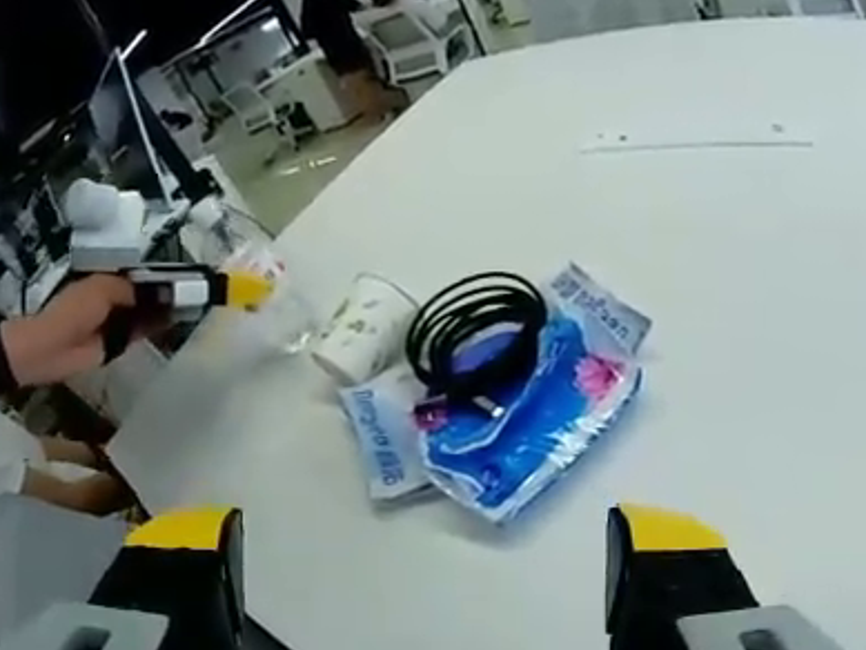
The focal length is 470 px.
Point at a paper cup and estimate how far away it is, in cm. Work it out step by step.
Location: (361, 337)
Opposite edges: (338, 378), (395, 288)
Size in the image = sqrt((395 - 338)^2 + (378 - 288)^2) = 107 px
Real size: about 8.4 cm
Distance = focal length * real size / size in the image = 470 * 8.4 / 107 = 36.9 cm
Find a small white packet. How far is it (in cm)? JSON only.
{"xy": [377, 406], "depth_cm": 34.4}
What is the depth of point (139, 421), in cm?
51.4
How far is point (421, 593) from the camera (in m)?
0.235
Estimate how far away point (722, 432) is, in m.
0.221
